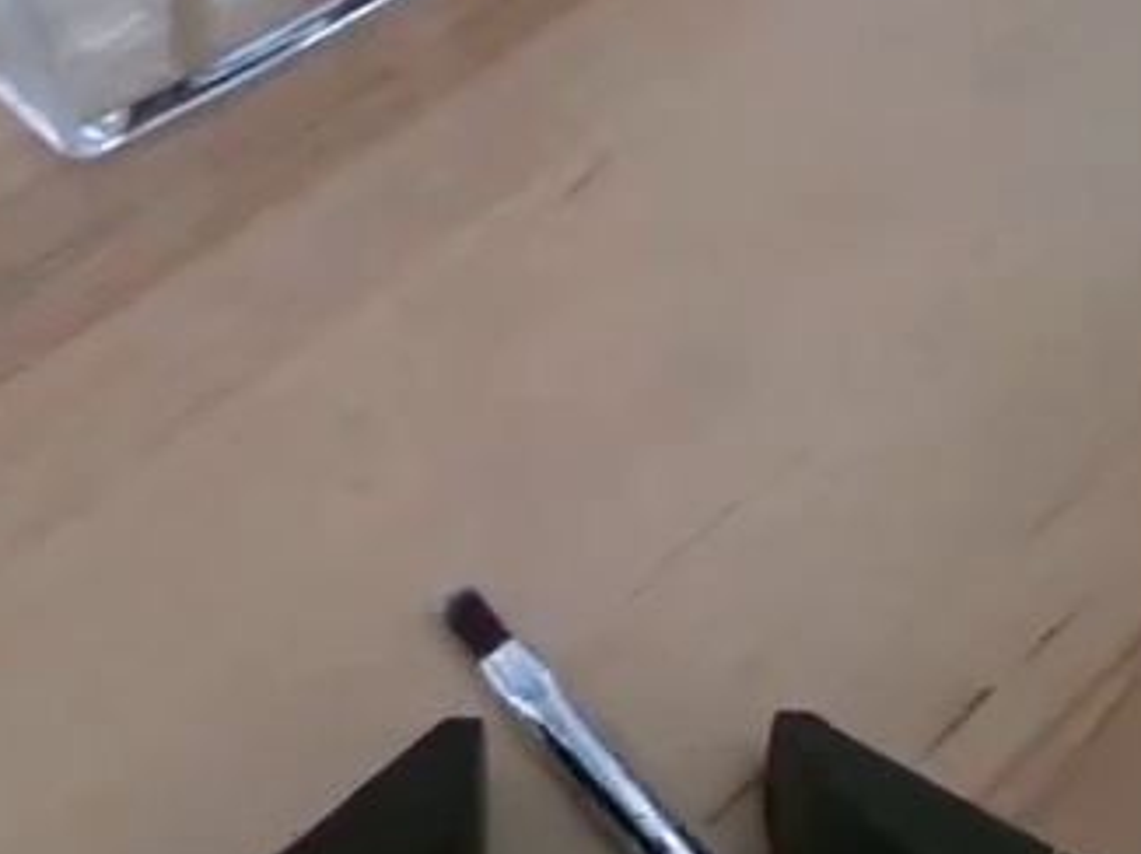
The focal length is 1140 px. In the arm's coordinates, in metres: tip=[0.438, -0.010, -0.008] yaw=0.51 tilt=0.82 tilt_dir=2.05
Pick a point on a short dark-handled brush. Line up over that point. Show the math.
Short dark-handled brush: pixel (603, 782)
Spot straight below the gripper: (635, 778)
Offset right in the image ≈ -0.004 m
Offset up in the image ≈ -0.003 m
Image right, in the arm's axes = (cos(yaw), sin(yaw)) = (cos(0.51), sin(0.51)) = (0.873, 0.488)
Image up, in the arm's axes = (-sin(yaw), cos(yaw)) = (-0.488, 0.873)
Move = offset right × image right + offset up × image up = -0.004 × (0.873, 0.488) + (-0.003) × (-0.488, 0.873) = (-0.002, -0.005) m
Goal = tip + move = (0.438, -0.010) + (-0.002, -0.005) = (0.436, -0.015) m
Length of the move = √((-0.002)² + (-0.005)²) = 0.005 m
Lined up to begin with (within 0.02 m)? 0.005 < 0.02, so yes
